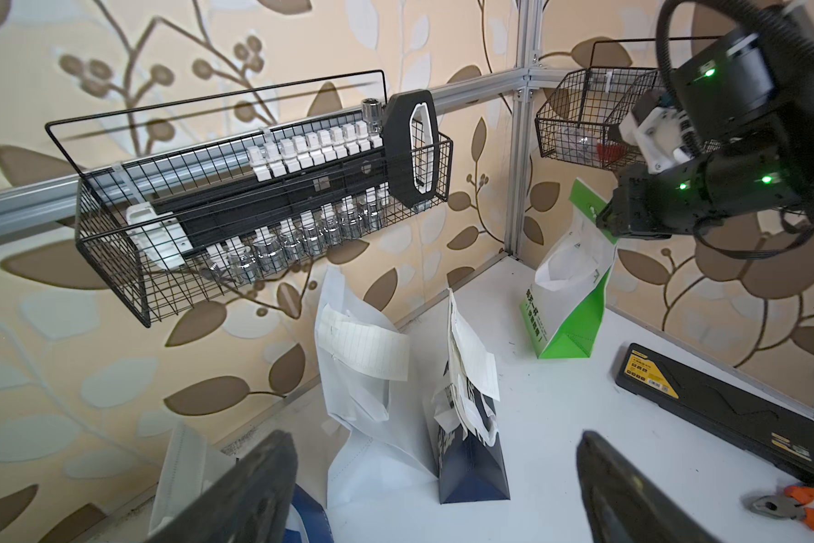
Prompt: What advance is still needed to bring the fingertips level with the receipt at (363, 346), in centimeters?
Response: Approx. 27.5 cm.

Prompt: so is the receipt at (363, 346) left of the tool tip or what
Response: Yes.

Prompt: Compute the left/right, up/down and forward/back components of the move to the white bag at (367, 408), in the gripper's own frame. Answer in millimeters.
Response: Left by 78 mm / down by 205 mm / forward by 190 mm.

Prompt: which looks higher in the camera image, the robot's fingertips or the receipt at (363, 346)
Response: The receipt at (363, 346).

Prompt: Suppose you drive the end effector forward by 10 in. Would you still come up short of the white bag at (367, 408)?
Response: No.

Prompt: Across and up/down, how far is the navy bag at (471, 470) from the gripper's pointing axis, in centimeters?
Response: Right by 4.8 cm / down by 30.4 cm.

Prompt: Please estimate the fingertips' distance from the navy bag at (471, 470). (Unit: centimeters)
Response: Approx. 35.9 cm.

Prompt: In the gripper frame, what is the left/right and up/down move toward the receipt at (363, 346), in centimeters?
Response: Left by 9.9 cm / down by 18.9 cm.

